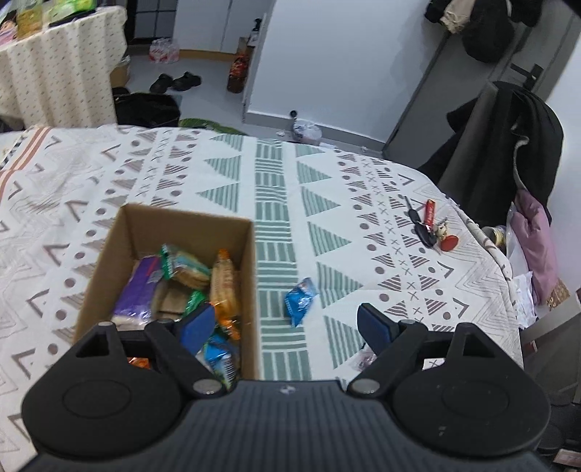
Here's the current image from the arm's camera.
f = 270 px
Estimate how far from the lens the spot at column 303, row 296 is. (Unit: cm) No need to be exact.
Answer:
33 cm
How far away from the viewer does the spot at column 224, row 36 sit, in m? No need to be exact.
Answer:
1.96 m
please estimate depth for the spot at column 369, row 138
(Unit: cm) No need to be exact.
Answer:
164 cm
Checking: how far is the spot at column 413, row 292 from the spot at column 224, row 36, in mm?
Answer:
2661 mm
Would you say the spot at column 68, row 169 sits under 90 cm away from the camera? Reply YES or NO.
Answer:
YES
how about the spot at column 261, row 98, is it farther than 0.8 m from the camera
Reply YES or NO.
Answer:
YES
